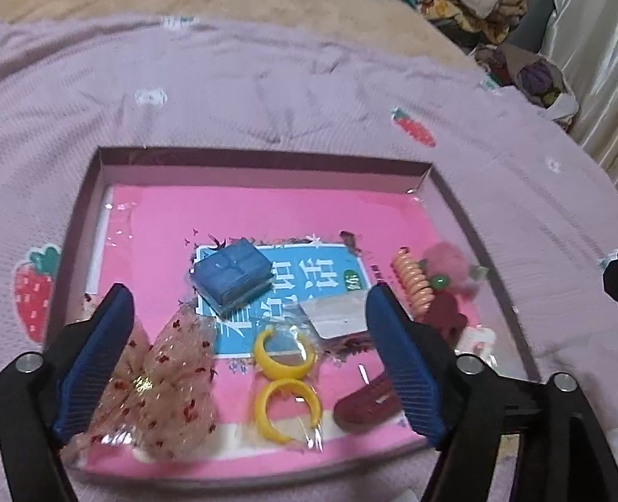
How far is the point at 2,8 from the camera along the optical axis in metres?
0.432

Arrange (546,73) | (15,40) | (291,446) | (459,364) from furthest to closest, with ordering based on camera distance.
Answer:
(546,73)
(15,40)
(291,446)
(459,364)

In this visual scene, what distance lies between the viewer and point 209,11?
539 mm

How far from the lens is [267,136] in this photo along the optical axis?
13.40 inches

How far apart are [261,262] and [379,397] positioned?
0.113 metres

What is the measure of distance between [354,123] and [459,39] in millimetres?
1489

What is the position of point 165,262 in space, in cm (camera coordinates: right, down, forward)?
(-9.8, 1.0, 24.0)

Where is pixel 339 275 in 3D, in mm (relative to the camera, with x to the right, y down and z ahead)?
(23, 18, 270)

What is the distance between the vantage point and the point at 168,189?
0.906ft

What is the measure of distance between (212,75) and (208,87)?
3.1 cm

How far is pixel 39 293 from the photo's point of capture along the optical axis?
0.625ft

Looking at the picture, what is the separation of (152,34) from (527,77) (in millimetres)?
1505

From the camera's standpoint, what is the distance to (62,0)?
48.2cm

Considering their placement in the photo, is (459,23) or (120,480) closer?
(120,480)

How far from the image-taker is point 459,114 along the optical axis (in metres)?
0.494

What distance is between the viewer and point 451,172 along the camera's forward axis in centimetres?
39.2

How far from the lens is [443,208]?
32.8 cm

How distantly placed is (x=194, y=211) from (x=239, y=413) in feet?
0.509

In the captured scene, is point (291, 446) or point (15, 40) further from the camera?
point (15, 40)

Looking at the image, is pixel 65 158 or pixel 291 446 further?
pixel 65 158

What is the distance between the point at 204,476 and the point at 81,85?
382mm

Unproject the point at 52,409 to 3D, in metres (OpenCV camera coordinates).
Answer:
(-0.052, 0.037, 0.059)

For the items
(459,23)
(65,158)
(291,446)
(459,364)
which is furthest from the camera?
(459,23)
